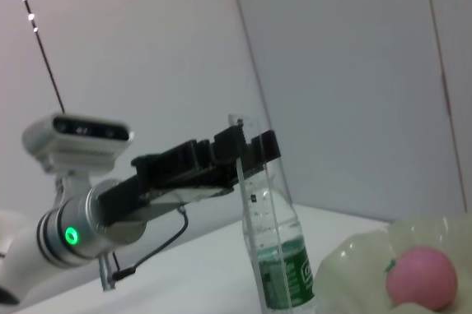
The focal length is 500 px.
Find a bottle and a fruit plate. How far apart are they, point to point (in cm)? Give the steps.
Bottle: pixel (306, 313), depth ~ 51.0 cm
Fruit plate: pixel (350, 282), depth ~ 52.5 cm
Offset across the image ~ 5.7 cm
Depth offset = 52.5 - 51.0 = 1.5 cm
Straight-line distance = sqrt(offset across the image**2 + depth offset**2) = sqrt(5.7**2 + 1.5**2) = 5.9 cm
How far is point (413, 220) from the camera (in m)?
0.565
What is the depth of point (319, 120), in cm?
80.8
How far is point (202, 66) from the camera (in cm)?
90.1
